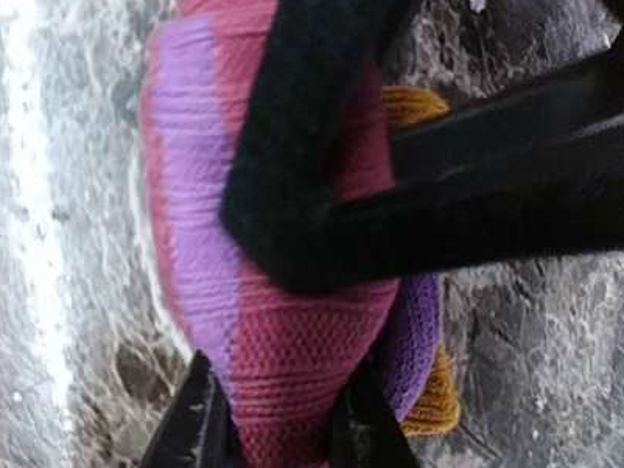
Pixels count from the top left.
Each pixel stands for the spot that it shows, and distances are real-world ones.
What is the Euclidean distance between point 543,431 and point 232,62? Approximately 12.2 centimetres.
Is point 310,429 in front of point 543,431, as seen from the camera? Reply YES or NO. YES.
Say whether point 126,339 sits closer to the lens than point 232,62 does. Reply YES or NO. NO.
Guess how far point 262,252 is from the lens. Approximately 6.7 centimetres.
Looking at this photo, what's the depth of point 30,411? Approximately 9.8 centimetres.
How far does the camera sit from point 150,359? Approximately 10.2 centimetres.
